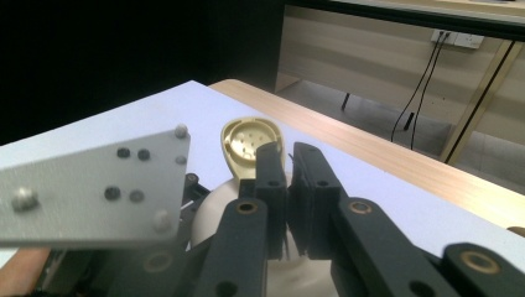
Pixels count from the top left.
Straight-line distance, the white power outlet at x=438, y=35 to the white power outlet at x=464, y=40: 9.5 centimeters.
